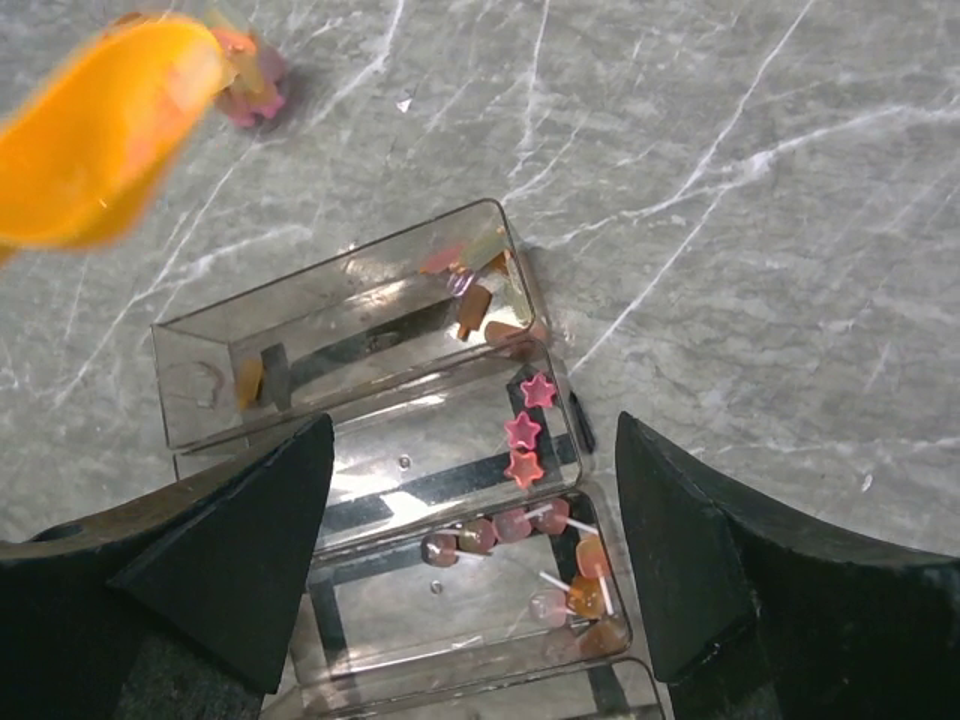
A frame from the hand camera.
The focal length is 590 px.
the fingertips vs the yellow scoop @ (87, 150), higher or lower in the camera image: Lower
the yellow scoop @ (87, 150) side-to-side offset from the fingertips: Left 16.6 cm
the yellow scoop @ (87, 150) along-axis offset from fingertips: 14.1 cm
